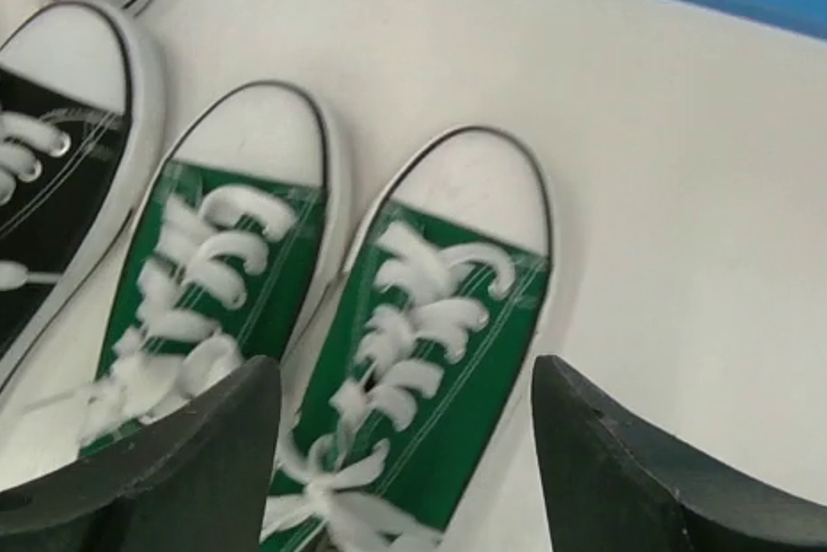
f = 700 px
Query: Held up as a printed transparency and seen from its printed side, which side of the black shoe at (6, 201) would the green shoe at (428, 343) be on, right or left?
Result: right
Query: If a crop box centered on the black shoe at (6, 201) were slid until it was centered on the green shoe at (428, 343), would it slide right or left?
Result: right
